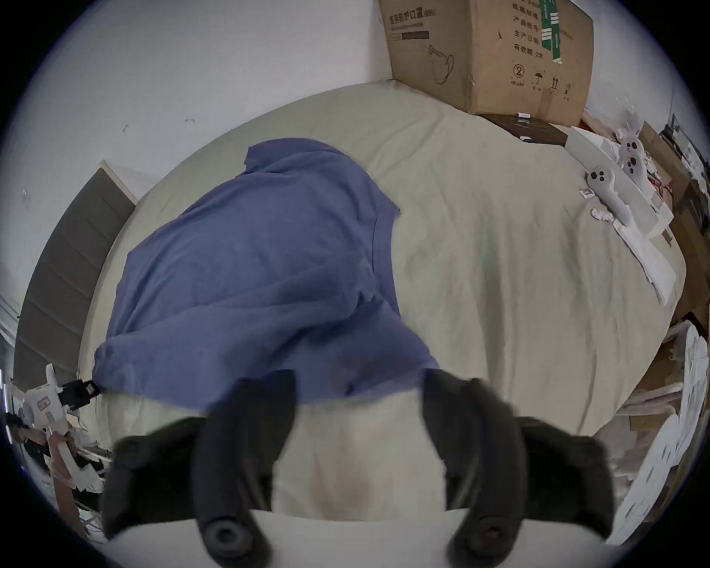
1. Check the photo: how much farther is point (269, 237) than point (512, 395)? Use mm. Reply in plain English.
It's 133 millimetres deeper.
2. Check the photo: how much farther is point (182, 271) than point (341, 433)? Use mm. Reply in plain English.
It's 132 millimetres deeper.
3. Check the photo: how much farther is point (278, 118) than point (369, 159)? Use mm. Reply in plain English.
It's 260 millimetres deeper.
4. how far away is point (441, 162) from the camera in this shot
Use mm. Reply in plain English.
Approximately 267 millimetres.
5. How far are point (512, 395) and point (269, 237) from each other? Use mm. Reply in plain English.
Somewhere around 305 millimetres.
